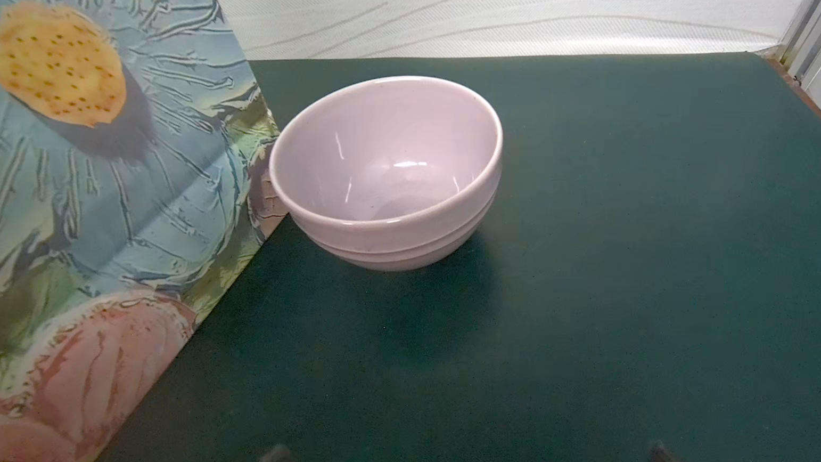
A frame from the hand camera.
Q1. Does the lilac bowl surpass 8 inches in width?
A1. No.

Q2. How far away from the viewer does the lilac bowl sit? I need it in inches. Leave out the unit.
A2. 9.4

